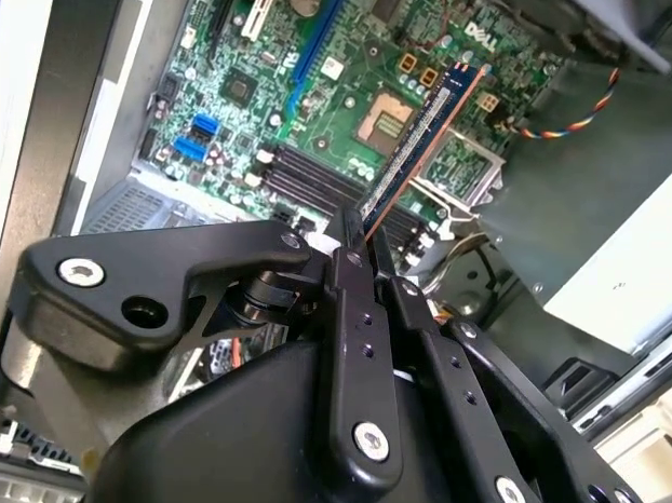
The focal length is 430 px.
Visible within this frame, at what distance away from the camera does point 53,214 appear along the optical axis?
0.601 ft

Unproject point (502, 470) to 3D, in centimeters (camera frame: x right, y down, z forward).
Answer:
(2.7, 3.5, 6.8)

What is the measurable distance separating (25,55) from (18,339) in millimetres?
134

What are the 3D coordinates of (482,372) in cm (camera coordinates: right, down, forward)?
(3.6, 3.0, 10.4)

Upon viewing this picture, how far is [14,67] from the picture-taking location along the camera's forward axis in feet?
0.502

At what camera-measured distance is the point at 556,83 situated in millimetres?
315

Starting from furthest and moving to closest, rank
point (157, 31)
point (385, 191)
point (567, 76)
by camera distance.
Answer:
point (567, 76) > point (157, 31) > point (385, 191)

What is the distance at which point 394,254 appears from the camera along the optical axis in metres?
0.382

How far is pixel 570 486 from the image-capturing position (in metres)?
0.076

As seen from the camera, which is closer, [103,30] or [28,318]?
[28,318]

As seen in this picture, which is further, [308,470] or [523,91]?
[523,91]

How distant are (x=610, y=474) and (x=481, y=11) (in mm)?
298

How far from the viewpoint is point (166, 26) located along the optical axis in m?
0.261

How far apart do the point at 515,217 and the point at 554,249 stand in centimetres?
5.0

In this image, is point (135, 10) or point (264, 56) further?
point (264, 56)

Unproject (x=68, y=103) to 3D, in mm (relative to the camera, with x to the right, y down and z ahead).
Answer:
(-102, -56, 161)

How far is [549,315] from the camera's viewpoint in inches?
14.29

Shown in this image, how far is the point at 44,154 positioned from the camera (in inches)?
6.67

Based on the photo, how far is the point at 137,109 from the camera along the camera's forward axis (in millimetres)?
286

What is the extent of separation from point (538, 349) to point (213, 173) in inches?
11.97

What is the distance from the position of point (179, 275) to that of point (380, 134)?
27.5 centimetres

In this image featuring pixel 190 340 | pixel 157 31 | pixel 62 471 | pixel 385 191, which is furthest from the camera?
pixel 62 471

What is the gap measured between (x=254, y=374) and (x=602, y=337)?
25.0cm
